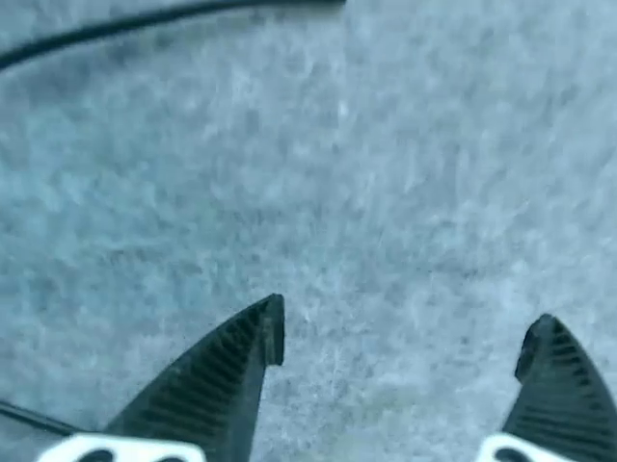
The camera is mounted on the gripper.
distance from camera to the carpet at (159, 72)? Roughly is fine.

12 cm

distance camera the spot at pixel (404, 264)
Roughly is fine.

14 cm

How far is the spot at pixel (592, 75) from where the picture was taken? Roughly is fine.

13 cm

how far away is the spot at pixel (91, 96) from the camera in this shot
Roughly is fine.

12 cm

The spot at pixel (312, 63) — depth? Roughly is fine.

13 cm

